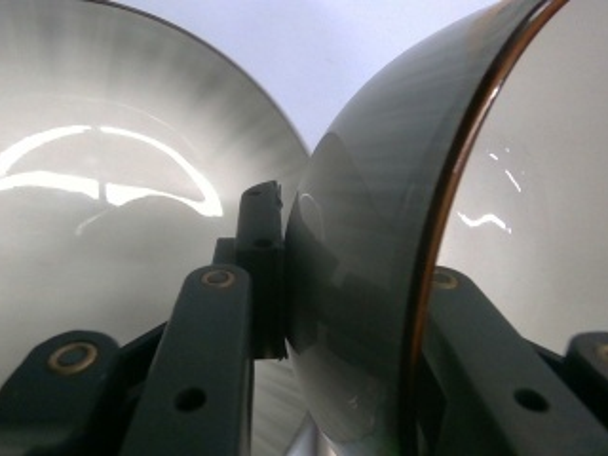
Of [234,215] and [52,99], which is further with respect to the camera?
[234,215]

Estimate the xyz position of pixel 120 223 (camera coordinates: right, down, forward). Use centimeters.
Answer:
(-6.9, -0.2, 15.0)

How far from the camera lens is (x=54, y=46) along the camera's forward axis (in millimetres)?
138

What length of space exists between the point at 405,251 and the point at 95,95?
135mm

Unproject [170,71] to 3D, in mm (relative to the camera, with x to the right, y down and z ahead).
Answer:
(-55, -64, 165)

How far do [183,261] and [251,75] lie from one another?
0.09m

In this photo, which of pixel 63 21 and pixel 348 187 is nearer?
pixel 348 187

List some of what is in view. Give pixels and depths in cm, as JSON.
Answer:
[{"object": "plate", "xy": [18, 285], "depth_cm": 12.8}]

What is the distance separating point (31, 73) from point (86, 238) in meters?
0.06

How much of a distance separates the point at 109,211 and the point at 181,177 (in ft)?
0.11

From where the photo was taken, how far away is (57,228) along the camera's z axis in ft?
0.45

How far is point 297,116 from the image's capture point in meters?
0.21

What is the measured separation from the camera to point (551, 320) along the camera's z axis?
183mm

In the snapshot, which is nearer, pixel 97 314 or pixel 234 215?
pixel 97 314

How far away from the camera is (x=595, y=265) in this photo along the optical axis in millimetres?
174

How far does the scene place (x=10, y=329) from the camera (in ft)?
0.41

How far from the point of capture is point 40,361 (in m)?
0.06

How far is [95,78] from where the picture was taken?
0.15 m
